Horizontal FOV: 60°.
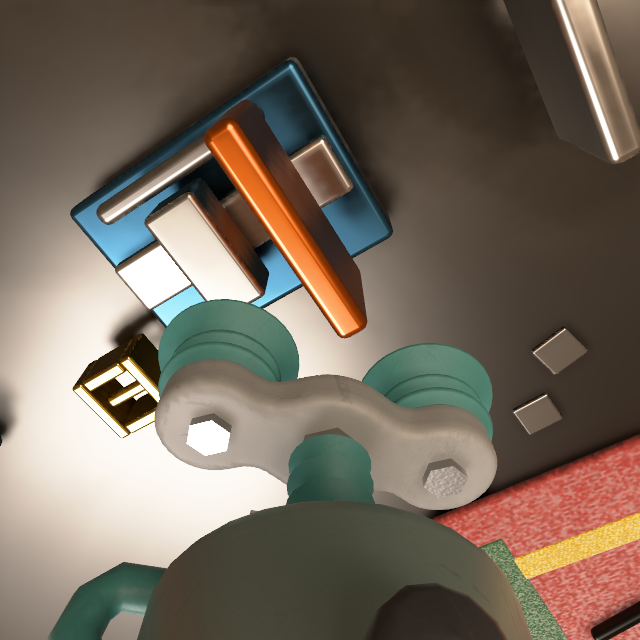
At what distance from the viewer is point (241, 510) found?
1.384 feet

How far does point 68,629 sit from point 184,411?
4.4cm

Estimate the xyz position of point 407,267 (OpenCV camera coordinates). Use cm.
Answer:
(5.1, -3.1, 32.6)

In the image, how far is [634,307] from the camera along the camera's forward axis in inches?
13.29

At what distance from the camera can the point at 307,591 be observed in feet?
0.182

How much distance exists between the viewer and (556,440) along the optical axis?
38.7cm

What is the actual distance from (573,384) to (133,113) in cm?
31.2

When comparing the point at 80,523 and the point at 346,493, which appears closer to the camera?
the point at 346,493

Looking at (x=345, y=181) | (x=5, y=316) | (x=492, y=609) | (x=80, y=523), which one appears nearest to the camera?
(x=492, y=609)

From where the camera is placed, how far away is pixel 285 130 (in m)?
0.265

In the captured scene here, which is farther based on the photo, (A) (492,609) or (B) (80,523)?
(B) (80,523)

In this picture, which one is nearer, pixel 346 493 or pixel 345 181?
pixel 346 493

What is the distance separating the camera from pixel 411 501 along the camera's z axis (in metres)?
0.117

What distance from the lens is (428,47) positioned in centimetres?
27.1

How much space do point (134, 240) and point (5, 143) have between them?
8.6 cm

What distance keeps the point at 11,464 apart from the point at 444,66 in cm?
38.7

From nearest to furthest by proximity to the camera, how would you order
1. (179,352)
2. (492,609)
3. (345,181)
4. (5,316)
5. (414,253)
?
(492,609), (179,352), (345,181), (414,253), (5,316)

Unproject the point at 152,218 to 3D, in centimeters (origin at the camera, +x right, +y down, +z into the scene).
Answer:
(-7.5, -4.5, 24.7)

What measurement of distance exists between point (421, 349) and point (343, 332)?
0.095 meters

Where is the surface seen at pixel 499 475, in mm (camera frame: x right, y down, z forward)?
(130, 113, 403)

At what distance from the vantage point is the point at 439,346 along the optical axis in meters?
0.127

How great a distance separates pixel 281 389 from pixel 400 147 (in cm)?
21.7

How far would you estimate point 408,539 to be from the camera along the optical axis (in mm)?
63
